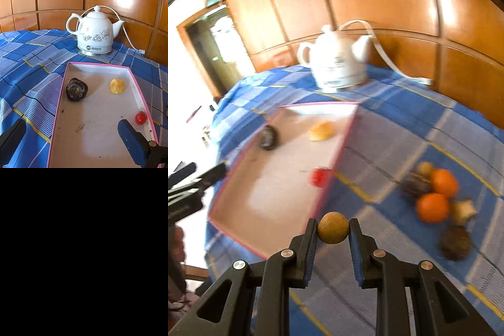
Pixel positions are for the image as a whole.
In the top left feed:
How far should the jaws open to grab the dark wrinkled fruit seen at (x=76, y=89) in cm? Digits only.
4.7

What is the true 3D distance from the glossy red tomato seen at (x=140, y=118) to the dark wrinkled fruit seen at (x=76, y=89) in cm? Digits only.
15.2

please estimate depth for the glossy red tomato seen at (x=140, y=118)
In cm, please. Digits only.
18.6

